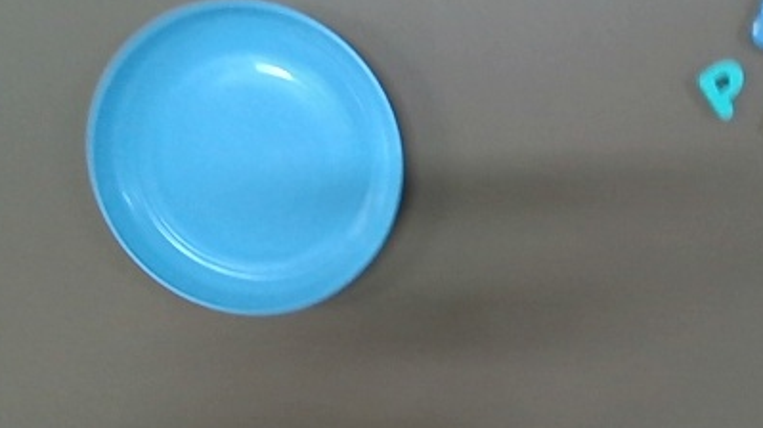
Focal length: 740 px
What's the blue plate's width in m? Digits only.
0.199

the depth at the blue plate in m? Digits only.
0.475

